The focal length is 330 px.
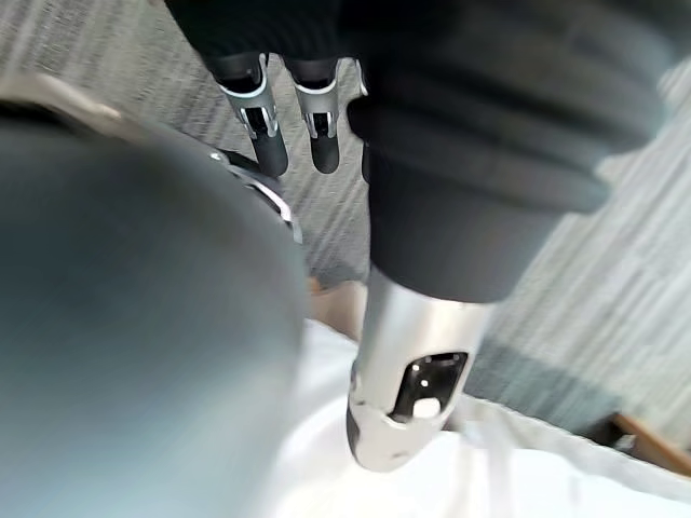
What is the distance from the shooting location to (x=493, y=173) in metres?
0.063

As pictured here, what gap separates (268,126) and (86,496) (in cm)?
14.8

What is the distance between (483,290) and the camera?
0.082 meters

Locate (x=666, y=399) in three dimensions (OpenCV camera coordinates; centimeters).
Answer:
(96.2, 40.2, 100.1)

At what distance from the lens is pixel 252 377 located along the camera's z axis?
0.520 ft

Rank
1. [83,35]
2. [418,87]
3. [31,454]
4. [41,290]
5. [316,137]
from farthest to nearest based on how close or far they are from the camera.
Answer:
[83,35] → [316,137] → [41,290] → [31,454] → [418,87]

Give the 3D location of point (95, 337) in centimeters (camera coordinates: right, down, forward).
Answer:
(-8.6, 2.3, 10.9)

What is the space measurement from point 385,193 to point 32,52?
34.61 inches

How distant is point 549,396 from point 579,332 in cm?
20.3

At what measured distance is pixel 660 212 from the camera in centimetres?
82.8

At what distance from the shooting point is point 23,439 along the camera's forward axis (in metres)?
0.084

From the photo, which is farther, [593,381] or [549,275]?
[593,381]

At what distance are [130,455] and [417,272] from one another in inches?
4.18

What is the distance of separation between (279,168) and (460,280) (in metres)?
0.150

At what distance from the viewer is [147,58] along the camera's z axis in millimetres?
612

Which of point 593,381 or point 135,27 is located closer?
point 135,27

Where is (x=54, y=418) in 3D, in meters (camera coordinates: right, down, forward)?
(-0.084, 0.042, 0.091)

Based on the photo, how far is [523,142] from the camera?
6.0 centimetres

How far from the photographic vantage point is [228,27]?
0.256ft

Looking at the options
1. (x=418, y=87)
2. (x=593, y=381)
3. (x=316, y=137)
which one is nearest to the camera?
(x=418, y=87)

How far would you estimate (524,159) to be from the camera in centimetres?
6.2

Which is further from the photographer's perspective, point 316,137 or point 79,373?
point 316,137
